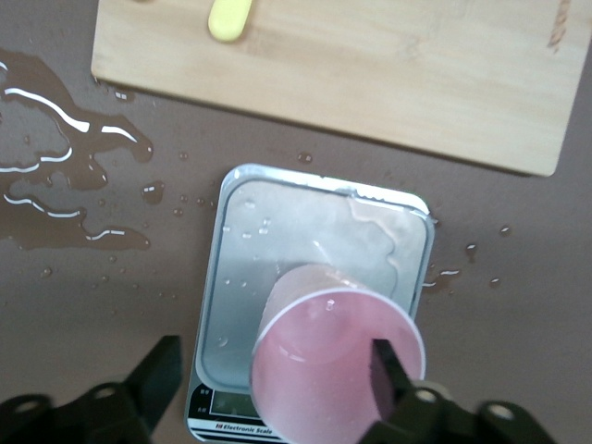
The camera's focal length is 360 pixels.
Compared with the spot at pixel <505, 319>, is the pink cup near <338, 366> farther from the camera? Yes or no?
no
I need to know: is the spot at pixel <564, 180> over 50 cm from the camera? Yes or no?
no
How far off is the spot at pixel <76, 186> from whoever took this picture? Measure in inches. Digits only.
9.7
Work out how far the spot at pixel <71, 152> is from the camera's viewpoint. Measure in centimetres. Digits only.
24.4
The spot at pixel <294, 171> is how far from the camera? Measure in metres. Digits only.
0.261
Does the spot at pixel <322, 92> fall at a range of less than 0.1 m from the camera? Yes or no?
no
